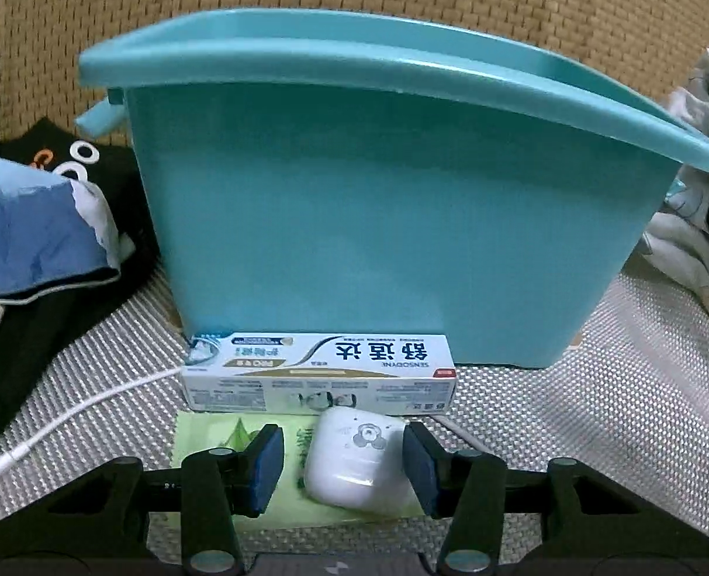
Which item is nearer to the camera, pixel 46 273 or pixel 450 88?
pixel 450 88

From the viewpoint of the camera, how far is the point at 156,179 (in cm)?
14.8

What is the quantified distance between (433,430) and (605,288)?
0.366ft

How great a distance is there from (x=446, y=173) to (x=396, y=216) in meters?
0.025

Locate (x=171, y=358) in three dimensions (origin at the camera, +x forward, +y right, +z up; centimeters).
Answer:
(21.4, -9.6, -3.6)

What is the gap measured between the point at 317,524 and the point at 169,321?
0.145 metres

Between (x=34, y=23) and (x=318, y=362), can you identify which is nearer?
(x=318, y=362)

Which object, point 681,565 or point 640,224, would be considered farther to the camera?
point 640,224

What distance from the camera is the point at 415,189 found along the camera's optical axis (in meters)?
0.153

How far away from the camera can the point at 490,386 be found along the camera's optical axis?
0.220m

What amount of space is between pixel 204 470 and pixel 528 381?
0.191 m

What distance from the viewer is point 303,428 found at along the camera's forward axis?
0.610ft

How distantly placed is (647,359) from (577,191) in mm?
169

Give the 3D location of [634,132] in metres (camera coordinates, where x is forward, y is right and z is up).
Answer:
(0.122, 0.096, 0.056)

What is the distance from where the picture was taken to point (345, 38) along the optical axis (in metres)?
0.252

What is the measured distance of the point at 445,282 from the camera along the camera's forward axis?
7.29 inches

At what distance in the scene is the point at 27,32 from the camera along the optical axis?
278mm

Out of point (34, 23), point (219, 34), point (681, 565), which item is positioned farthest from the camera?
point (34, 23)

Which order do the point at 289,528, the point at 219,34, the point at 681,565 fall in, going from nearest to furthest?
the point at 681,565, the point at 289,528, the point at 219,34

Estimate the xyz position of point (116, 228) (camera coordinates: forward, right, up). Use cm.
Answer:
(23.8, -14.4, 3.9)

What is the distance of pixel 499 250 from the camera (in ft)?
0.571

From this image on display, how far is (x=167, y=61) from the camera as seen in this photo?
10.6 cm

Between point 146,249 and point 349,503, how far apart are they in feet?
0.688
